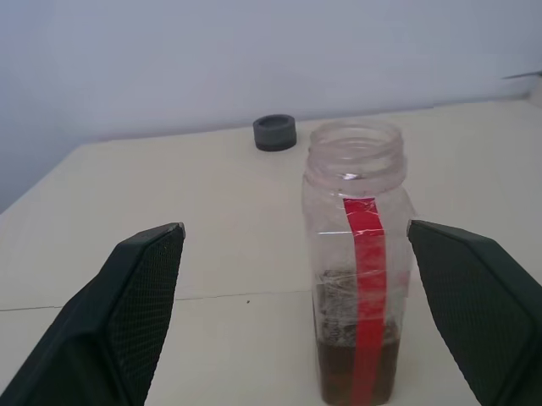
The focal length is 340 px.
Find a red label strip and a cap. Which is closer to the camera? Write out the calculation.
Red label strip: at (362, 213), depth ~ 15.5 cm
Cap: at (275, 134), depth ~ 49.6 cm
Compare the depths: 15.5 < 49.6
Answer: red label strip
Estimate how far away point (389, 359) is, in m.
0.17
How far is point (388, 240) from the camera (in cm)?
13.4
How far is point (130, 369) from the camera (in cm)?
6.4
